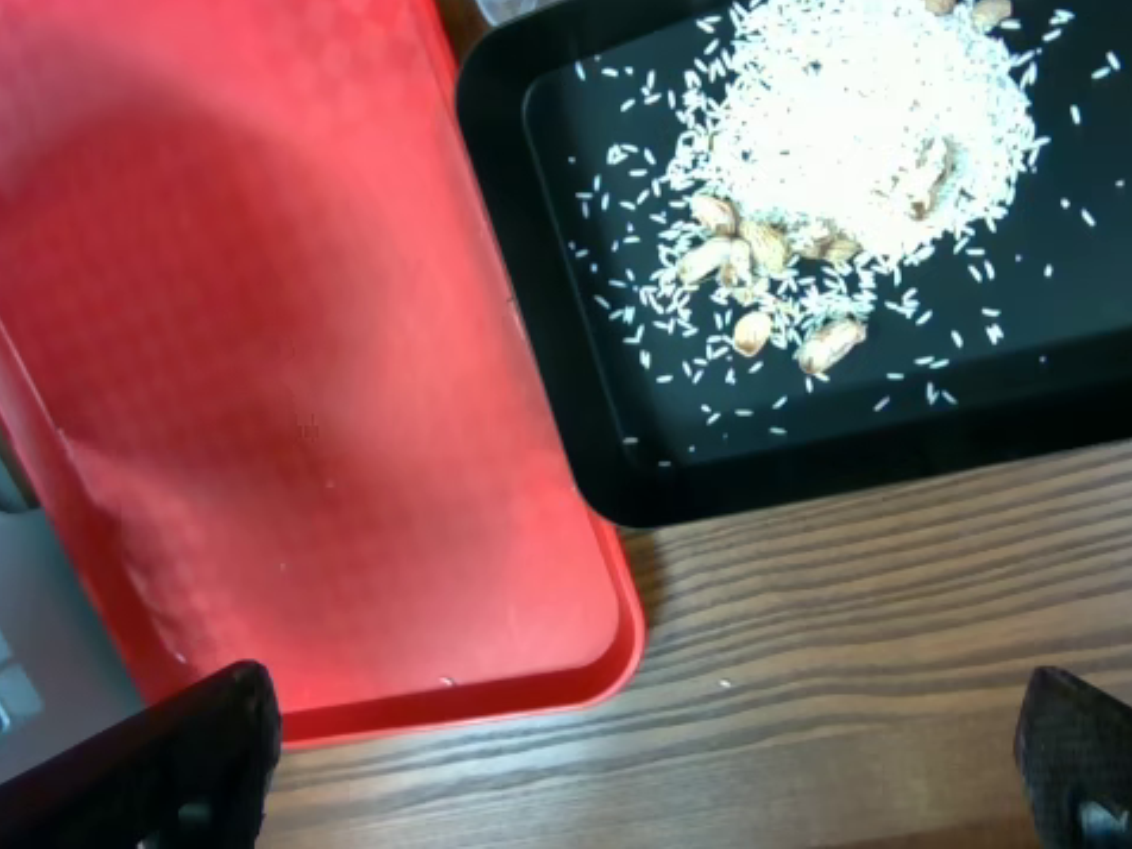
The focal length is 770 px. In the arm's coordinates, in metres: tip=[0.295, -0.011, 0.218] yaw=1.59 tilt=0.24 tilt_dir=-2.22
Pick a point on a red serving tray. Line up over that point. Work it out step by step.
Red serving tray: at (191, 227)
Where the gripper would land: (756, 354)
Error right in the picture ≈ -0.256 m
Error up in the picture ≈ 0.046 m
Picture right, in the arm's axes = (cos(yaw), sin(yaw)) = (cos(1.59), sin(1.59)) = (-0.019, 1.000)
Picture up, in the arm's axes = (-sin(yaw), cos(yaw)) = (-1.000, -0.019)
Move = error right · picture right + error up · picture up = -0.256 · (-0.019, 1.000) + 0.046 · (-1.000, -0.019) = (-0.041, -0.257) m
Target = tip + move = (0.295, -0.011) + (-0.041, -0.257) = (0.254, -0.268) m
Length of the move = √((-0.041)² + (-0.257)²) = 0.260 m
Lined up already (within 0.02 m)? 0.260 ≥ 0.02, so no
